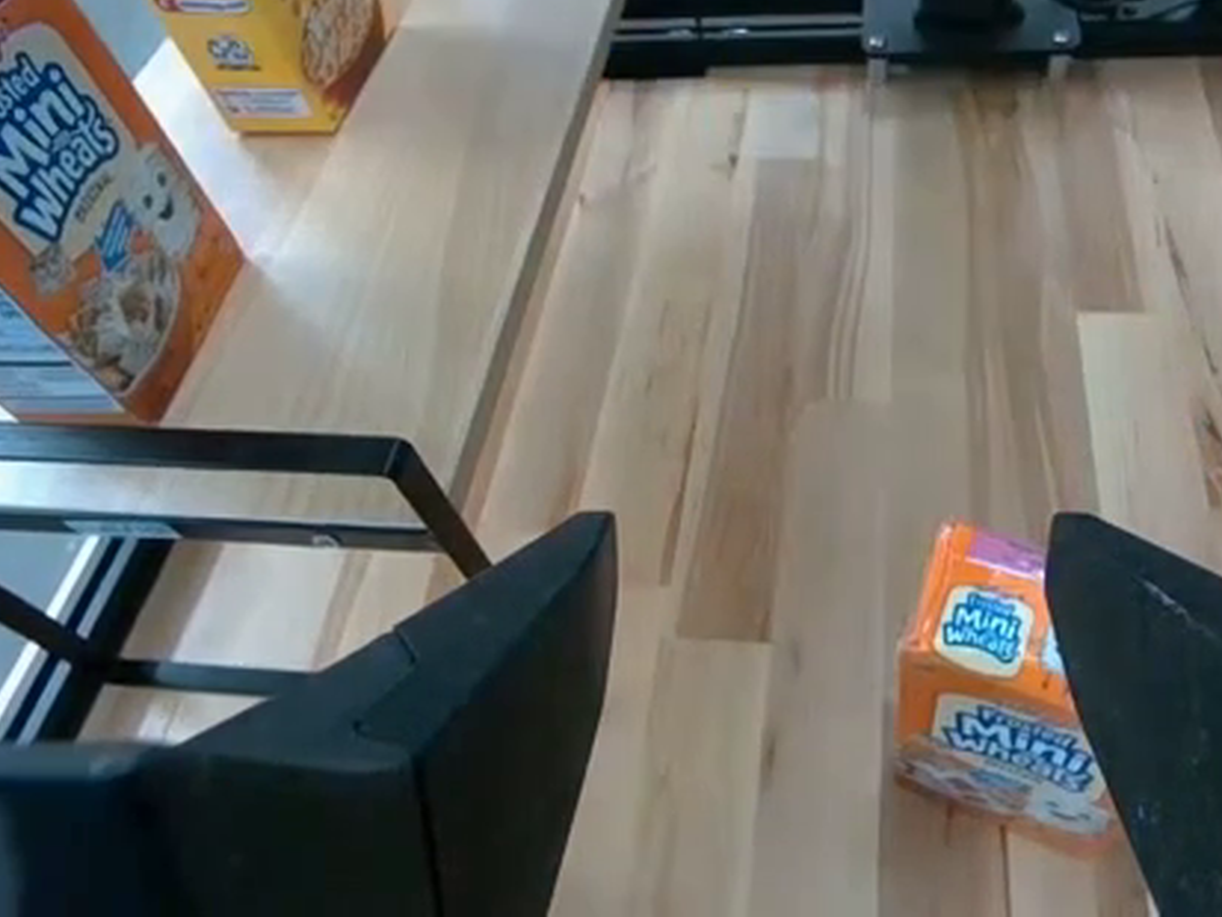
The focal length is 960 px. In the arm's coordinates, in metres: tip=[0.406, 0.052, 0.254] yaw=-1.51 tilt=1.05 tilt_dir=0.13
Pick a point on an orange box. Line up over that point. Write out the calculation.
Orange box: at (1007, 687)
Where the gripper would land: below the picture
Gap right in the picture ≈ 0.035 m
Gap up in the picture ≈ 0.041 m
Picture right, in the arm's axes = (cos(yaw), sin(yaw)) = (cos(-1.51), sin(-1.51)) = (0.061, -0.998)
Picture up, in the arm's axes = (-sin(yaw), cos(yaw)) = (0.998, 0.061)
Move = gap right × picture right + gap up × picture up = 0.035 × (0.061, -0.998) + 0.041 × (0.998, 0.061) = (0.043, -0.032) m
Goal = tip + move = (0.406, 0.052) + (0.043, -0.032) = (0.449, 0.020) m
Length of the move = √(0.043² + (-0.032)²) = 0.054 m
Already lined up (within 0.02 m)? 0.054 ≥ 0.02, so no
